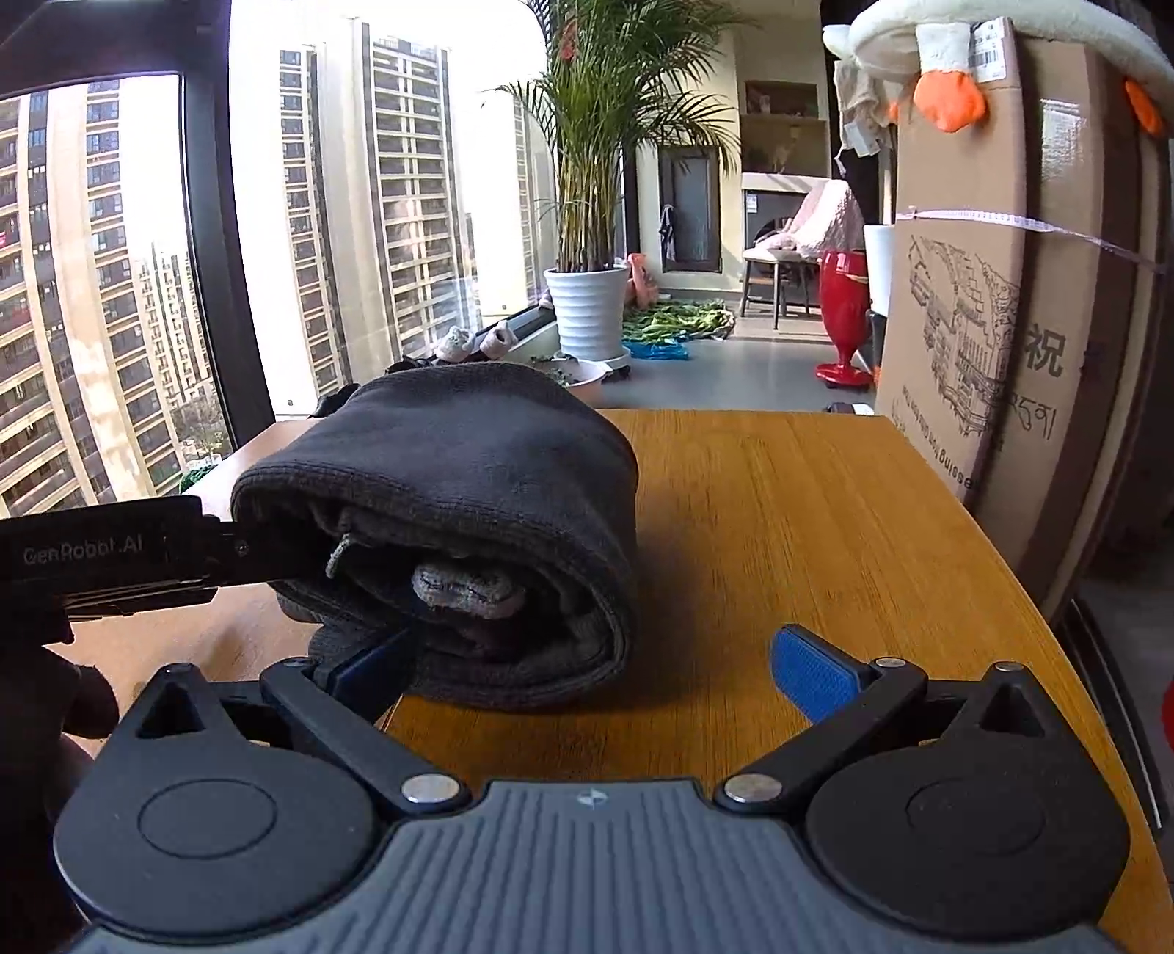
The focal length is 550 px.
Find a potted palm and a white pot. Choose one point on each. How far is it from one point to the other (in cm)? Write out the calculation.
Potted palm: pixel (625, 64), depth ~ 145.8 cm
White pot: pixel (588, 299), depth ~ 185.4 cm
Difference in the image plane ~ 81.0 cm
Depth difference = 185.4 - 145.8 = 39.6 cm
Total distance = sqrt(difference in the image plane**2 + depth difference**2) = sqrt(81.0**2 + 39.6**2) = 90.2 cm
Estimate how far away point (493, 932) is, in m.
0.036
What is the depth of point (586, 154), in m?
1.674
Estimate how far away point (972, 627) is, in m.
0.181
